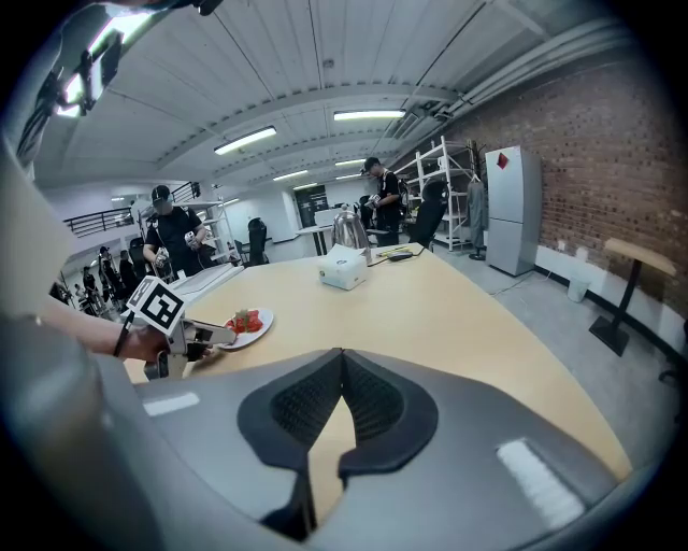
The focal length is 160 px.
the depth at pixel (446, 253)? In cm, please. Answer in JSON.
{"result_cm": 261}
From this vantage point, how far off is the table near (453, 313)? In cm, please. Answer in JSON.
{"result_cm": 28}
Please tell me the depth of pixel (331, 201) as seen from the camera. In cm, please. Answer in JSON.
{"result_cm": 476}
How far does pixel (247, 184) lie from the point of view of this shot? In cm, please. Answer in JSON.
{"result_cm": 425}
what depth is pixel (204, 181) at
In cm, please. Answer in JSON.
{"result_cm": 314}
distance from camera to pixel (384, 207)? In cm, please. Answer in JSON.
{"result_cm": 192}
Please report the distance between the lens and pixel (256, 227). In cm, please. Answer in JSON.
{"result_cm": 204}
